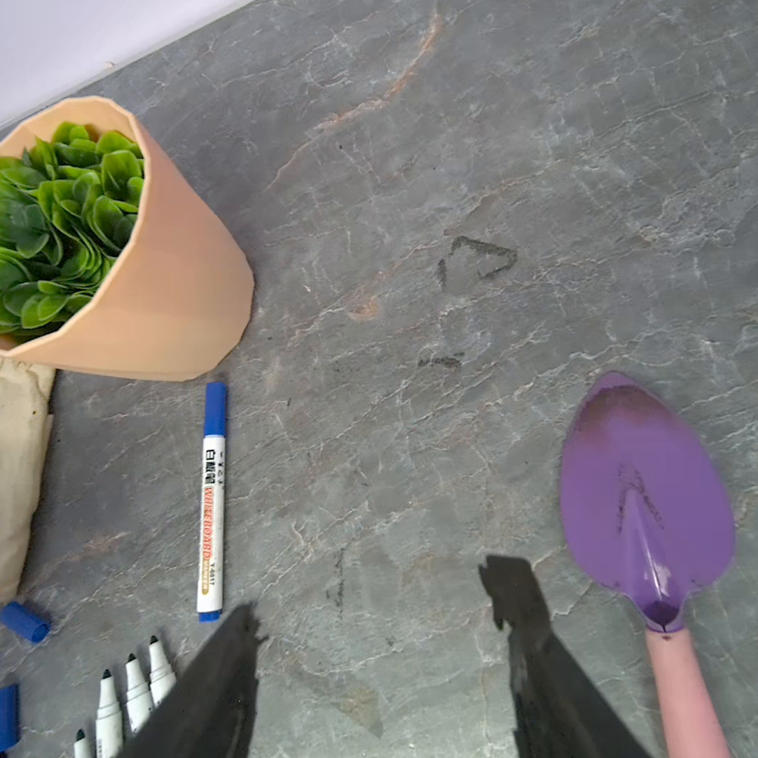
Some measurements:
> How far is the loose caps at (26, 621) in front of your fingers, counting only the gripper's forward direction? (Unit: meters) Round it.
About 0.15 meters along the axis.
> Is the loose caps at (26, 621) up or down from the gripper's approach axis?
In the gripper's own frame, pointing straight at the loose caps at (26, 621) requires the gripper to move down.
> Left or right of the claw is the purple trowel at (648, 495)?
The answer is right.
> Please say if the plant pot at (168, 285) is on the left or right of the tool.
Left, judging by the image.
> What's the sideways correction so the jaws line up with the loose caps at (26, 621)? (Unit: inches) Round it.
Roughly 9 inches to the left for the loose caps at (26, 621).
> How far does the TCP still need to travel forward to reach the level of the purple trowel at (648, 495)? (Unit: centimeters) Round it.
10 centimeters.
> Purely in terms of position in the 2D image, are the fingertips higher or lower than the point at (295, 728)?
In the 2D image, the fingertips appear higher than the point at (295, 728).
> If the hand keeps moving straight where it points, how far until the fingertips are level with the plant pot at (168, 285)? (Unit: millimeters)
Looks like 175 millimeters.
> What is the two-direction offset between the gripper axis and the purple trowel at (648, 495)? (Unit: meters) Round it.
The sideways and vertical offset from the gripper's axis to the purple trowel at (648, 495) is 0.12 meters to the right and 0.06 meters down.
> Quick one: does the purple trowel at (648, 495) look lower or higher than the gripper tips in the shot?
In the shot, the purple trowel at (648, 495) appears higher than the gripper tips.
